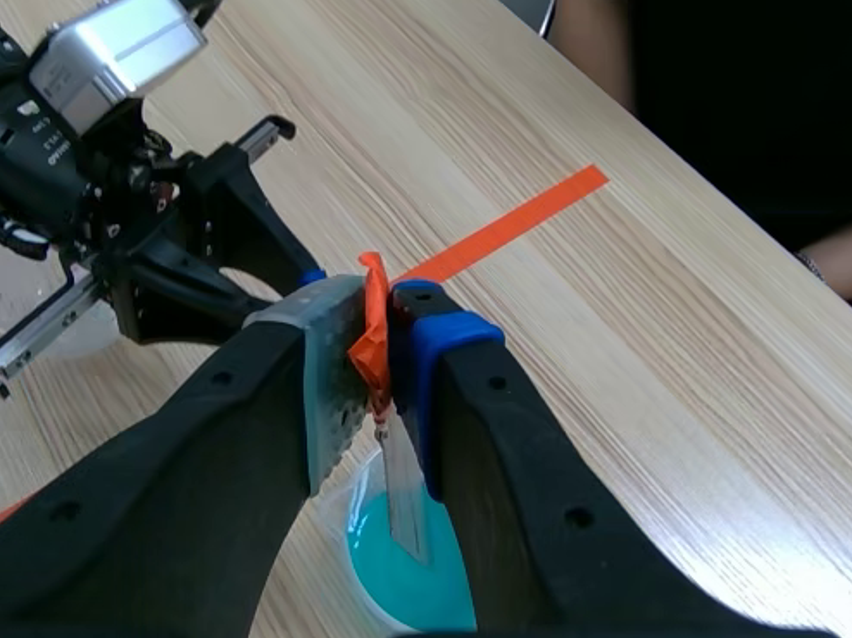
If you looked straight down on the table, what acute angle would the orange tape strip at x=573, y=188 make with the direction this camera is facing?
About 51 deg.
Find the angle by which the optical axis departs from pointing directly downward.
About 27 deg.
